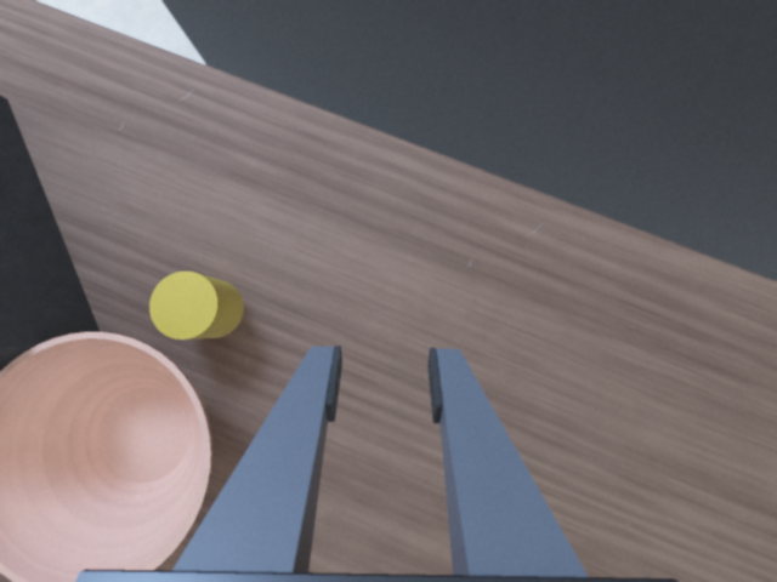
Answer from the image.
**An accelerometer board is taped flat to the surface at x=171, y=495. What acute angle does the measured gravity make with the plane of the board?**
39°

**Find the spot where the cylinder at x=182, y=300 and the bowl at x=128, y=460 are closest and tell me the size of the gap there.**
0.8 centimeters

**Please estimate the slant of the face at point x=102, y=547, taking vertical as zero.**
33°

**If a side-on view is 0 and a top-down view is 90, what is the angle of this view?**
84°

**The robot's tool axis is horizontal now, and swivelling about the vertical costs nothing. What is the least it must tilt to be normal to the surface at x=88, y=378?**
38°

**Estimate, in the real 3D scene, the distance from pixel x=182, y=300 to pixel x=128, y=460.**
9.8 centimeters

